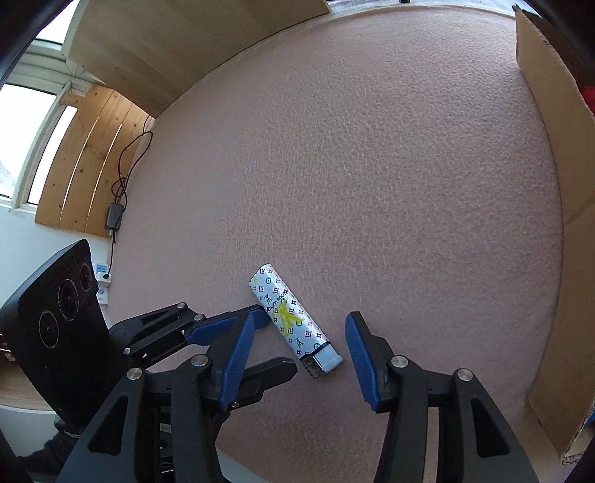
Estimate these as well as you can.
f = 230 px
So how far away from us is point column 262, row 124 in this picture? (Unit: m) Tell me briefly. The z-distance from the camera to point column 262, row 124 is 0.198 metres.
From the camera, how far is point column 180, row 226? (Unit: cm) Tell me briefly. The distance from the camera to point column 180, row 226 is 25.1 centimetres.
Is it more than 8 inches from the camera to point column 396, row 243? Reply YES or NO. NO
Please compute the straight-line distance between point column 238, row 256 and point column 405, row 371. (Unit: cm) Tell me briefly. Between point column 238, row 256 and point column 405, row 371, the distance is 15.2 centimetres.
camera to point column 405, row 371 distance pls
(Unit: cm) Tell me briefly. Point column 405, row 371 is at a depth of 6.9 centimetres.
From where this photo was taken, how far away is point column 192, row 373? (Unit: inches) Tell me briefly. Point column 192, row 373 appears at a camera distance of 2.7 inches.
